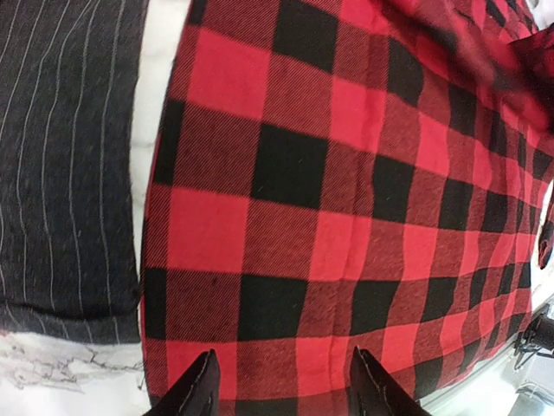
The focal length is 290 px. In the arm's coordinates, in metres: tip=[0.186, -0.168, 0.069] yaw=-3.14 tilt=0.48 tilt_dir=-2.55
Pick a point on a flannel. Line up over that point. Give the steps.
Flannel: pixel (352, 171)
Going straight down, the gripper lands at: (238, 298)
Gap right in the picture ≈ 0.071 m
Gap up in the picture ≈ 0.064 m
Picture right, in the arm's axes = (cos(yaw), sin(yaw)) = (cos(-3.14), sin(-3.14)) = (-1.000, -0.002)
Picture up, in the arm's axes = (-sin(yaw), cos(yaw)) = (0.002, -1.000)
Move = gap right × picture right + gap up × picture up = 0.071 × (-1.000, -0.002) + 0.064 × (0.002, -1.000) = (-0.071, -0.064) m
Goal = tip + move = (0.186, -0.168) + (-0.071, -0.064) = (0.115, -0.232) m
Distance to move = √((-0.071)² + (-0.064)²) = 0.096 m
Already lined up (within 0.02 m)? 0.096 ≥ 0.02, so no
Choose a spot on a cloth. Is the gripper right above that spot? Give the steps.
Cloth: pixel (70, 52)
Going straight down, the gripper lands at: (238, 298)
Gap right in the picture ≈ -0.071 m
Gap up in the picture ≈ 0.117 m
Picture right, in the arm's axes = (cos(yaw), sin(yaw)) = (cos(-3.14), sin(-3.14)) = (-1.000, -0.002)
Picture up, in the arm's axes = (-sin(yaw), cos(yaw)) = (0.002, -1.000)
Move = gap right × picture right + gap up × picture up = -0.071 × (-1.000, -0.002) + 0.117 × (0.002, -1.000) = (0.071, -0.117) m
Goal = tip + move = (0.186, -0.168) + (0.071, -0.117) = (0.257, -0.285) m
Distance to move = √(0.071² + (-0.117)²) = 0.137 m
Lined up (within 0.02 m)? 0.137 ≥ 0.02, so no
